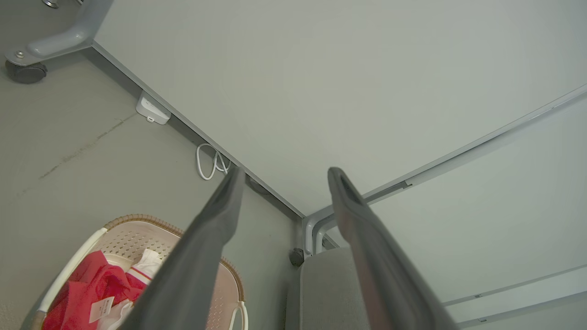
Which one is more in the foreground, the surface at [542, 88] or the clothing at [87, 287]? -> the clothing at [87, 287]
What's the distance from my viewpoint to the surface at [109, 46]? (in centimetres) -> approx. 57.6 cm
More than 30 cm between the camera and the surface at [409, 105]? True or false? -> true
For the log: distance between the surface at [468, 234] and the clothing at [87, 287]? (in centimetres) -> approx. 126.6 cm
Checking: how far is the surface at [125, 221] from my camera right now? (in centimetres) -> approx. 35.6 cm
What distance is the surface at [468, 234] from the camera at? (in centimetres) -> approx. 96.5 cm
